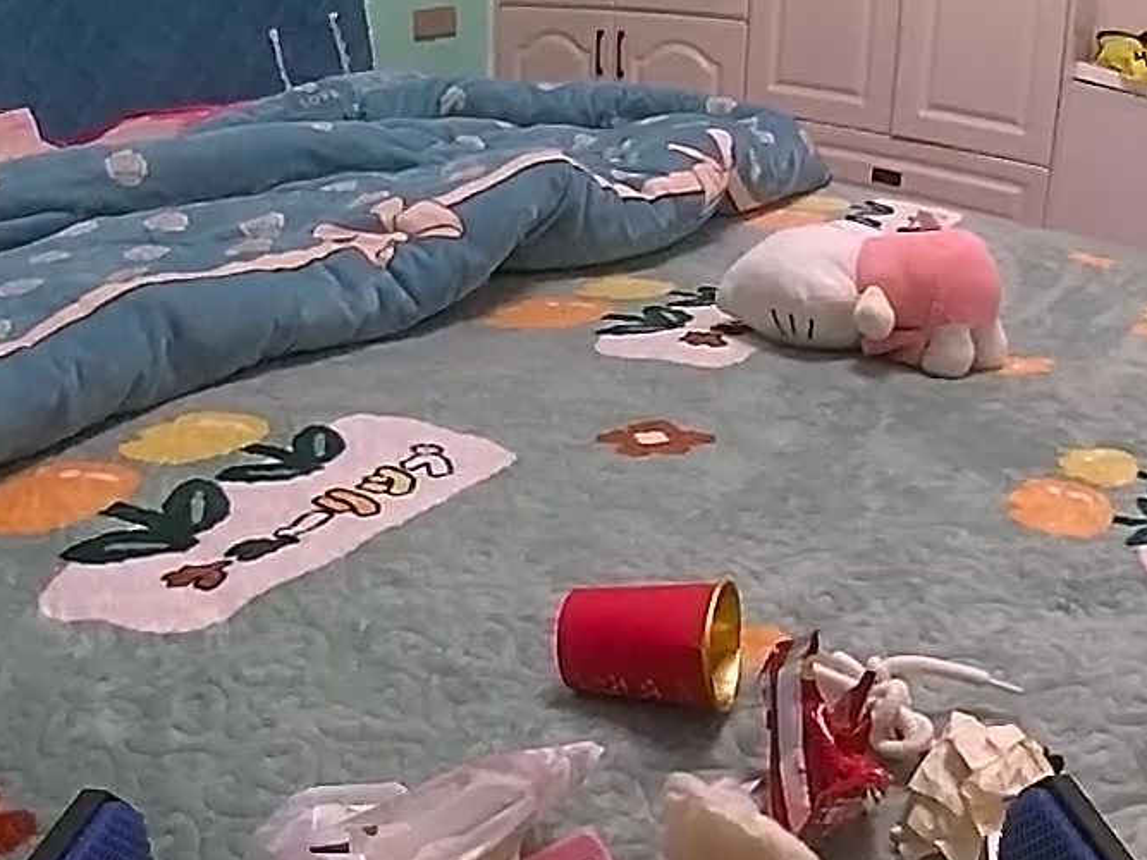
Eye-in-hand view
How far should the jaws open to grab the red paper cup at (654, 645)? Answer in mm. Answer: Best guess: 55 mm.
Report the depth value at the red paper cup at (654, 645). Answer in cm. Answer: 48.9 cm.
